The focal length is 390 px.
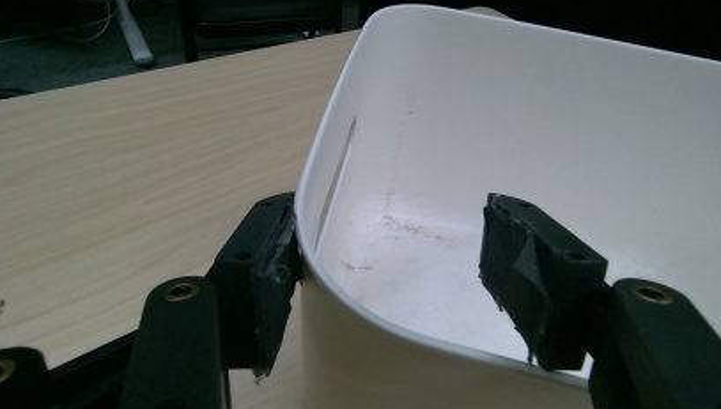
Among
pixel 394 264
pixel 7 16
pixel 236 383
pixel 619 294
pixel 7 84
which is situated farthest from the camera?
pixel 7 16

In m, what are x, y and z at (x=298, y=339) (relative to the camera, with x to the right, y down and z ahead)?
(-0.036, 0.078, 0.221)

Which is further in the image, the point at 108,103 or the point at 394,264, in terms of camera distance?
the point at 108,103

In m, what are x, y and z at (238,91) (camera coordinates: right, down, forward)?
(-0.126, -0.117, 0.394)

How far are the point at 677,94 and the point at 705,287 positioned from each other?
0.430 ft

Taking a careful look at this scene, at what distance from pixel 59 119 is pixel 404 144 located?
299mm

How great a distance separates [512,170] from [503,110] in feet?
0.137

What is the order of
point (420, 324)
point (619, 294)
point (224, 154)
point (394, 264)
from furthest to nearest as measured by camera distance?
point (224, 154) → point (394, 264) → point (420, 324) → point (619, 294)

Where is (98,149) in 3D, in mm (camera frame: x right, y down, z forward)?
(-212, -44, 308)

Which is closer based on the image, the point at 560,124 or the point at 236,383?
the point at 236,383

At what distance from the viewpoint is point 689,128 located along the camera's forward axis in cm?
22.7

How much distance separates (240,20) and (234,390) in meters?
1.043

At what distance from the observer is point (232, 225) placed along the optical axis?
27.2 cm

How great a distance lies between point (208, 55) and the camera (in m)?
1.084

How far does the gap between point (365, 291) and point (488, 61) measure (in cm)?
15.6

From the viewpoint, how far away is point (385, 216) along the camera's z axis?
0.884 ft

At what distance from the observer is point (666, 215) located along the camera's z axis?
0.827 ft

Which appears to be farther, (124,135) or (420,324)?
(124,135)

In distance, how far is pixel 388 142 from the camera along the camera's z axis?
0.828 feet

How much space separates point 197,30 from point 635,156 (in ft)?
3.568

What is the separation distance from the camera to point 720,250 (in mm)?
245

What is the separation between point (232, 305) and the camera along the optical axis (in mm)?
73

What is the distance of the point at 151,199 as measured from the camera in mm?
280
